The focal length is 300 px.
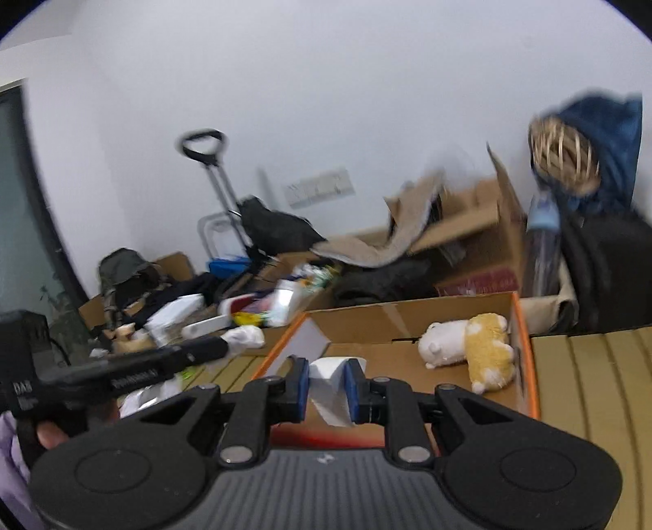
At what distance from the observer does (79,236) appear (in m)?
1.383

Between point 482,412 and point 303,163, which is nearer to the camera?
point 482,412

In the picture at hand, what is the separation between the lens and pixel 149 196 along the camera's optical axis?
1.345m

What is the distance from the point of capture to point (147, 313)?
38.10 inches

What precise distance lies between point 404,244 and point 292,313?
229 millimetres

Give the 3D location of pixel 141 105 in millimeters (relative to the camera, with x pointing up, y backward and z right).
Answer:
(932, -1062, -916)

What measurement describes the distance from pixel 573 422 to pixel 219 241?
1.388 m

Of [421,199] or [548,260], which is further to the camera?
[421,199]

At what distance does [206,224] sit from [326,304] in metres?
0.957

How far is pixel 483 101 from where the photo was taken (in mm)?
630

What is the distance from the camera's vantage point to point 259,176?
106.2 centimetres

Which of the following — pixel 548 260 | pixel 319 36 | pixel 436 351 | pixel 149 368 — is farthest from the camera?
pixel 319 36

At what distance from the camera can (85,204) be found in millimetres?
1398

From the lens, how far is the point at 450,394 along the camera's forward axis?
8.5 centimetres

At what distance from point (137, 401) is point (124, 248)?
51.22 inches

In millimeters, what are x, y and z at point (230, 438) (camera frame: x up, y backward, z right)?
(-33, -62, -23)

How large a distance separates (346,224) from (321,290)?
0.525 meters

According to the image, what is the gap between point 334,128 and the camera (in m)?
0.860

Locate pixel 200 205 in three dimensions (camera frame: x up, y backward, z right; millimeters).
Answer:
(406, -1244, -574)

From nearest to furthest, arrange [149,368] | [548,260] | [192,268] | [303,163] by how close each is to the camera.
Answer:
1. [149,368]
2. [548,260]
3. [303,163]
4. [192,268]

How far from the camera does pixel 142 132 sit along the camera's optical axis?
3.754 feet

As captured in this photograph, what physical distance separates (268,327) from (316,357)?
0.099 m

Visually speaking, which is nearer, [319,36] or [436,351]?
[436,351]
